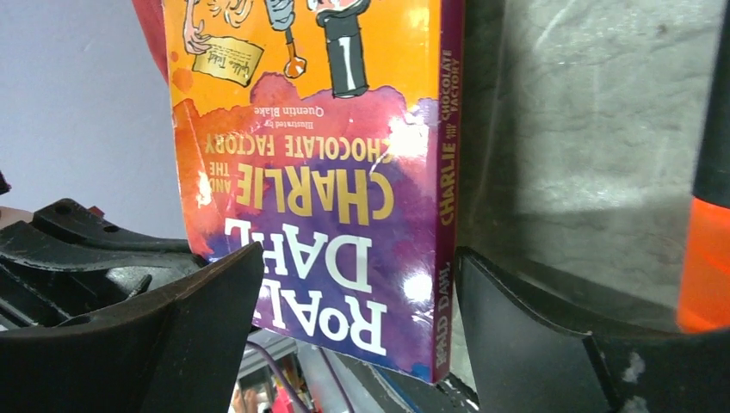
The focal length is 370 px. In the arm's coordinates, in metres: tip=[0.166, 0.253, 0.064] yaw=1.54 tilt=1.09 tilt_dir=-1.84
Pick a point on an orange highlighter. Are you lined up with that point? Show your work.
Orange highlighter: pixel (703, 314)
Going straight down, the gripper lands at: (357, 251)
Error right in the image: about 0.088 m
Error up in the image: about 0.039 m (measured in the arm's xy plane; from this camera angle, the point appears below the landing spot)
Image right, in the arm's axes = (cos(yaw), sin(yaw)) = (cos(1.54), sin(1.54)) = (0.031, 1.000)
Image up, in the arm's axes = (-sin(yaw), cos(yaw)) = (-1.000, 0.031)
Move = error right * image right + error up * image up = 0.088 * (0.031, 1.000) + 0.039 * (-1.000, 0.031) = (-0.036, 0.089) m
New position = tip + move = (0.166, 0.253) + (-0.036, 0.089) = (0.130, 0.342) m
Length of the move = sqrt((-0.036)^2 + 0.089^2) = 0.096 m
Lined up (within 0.02 m)? 0.096 >= 0.02, so no
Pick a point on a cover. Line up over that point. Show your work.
Cover: pixel (315, 82)
Going straight down, the gripper lands at: (357, 251)
Error right in the image: about -0.033 m
Error up in the image: about 0.058 m
Image right, in the arm's axes = (cos(yaw), sin(yaw)) = (cos(1.54), sin(1.54)) = (0.031, 1.000)
Image up, in the arm's axes = (-sin(yaw), cos(yaw)) = (-1.000, 0.031)
Move = error right * image right + error up * image up = -0.033 * (0.031, 1.000) + 0.058 * (-1.000, 0.031) = (-0.059, -0.031) m
New position = tip + move = (0.166, 0.253) + (-0.059, -0.031) = (0.107, 0.222) m
Length of the move = sqrt((-0.059)^2 + (-0.031)^2) = 0.067 m
Lined up before the move (within 0.02 m)? 0.067 >= 0.02, so no
